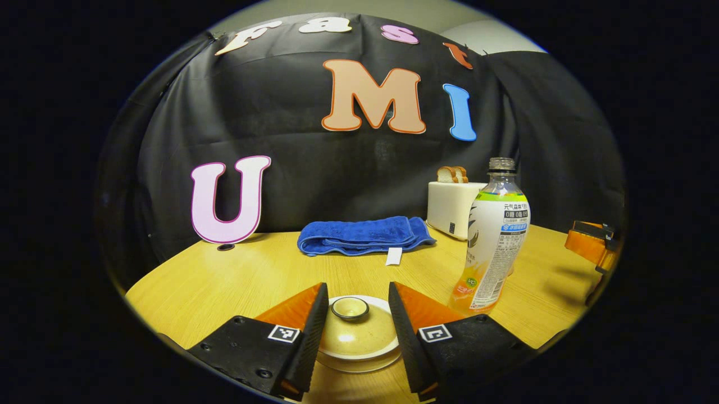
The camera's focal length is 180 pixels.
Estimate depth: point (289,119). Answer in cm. 53.7 centimetres
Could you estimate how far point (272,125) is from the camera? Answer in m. 0.533 metres
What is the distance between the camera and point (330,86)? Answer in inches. 20.5 inches
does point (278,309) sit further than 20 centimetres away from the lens no
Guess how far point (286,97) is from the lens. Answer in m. 0.508 metres
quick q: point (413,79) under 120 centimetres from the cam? yes
